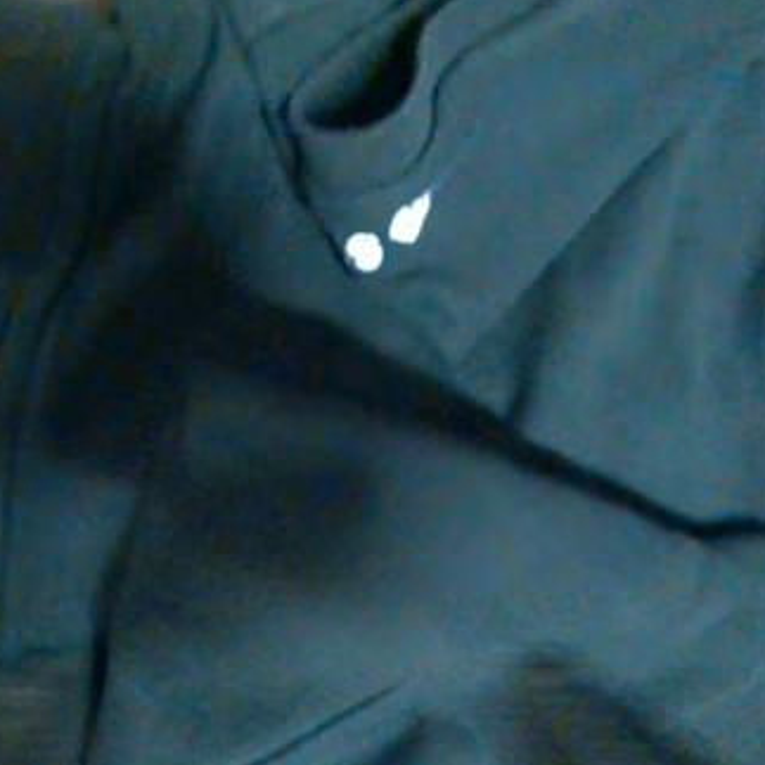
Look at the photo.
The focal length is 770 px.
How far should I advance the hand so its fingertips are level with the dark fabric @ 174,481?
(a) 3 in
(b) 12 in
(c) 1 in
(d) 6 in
a
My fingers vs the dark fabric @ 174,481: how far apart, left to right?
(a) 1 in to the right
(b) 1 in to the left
b
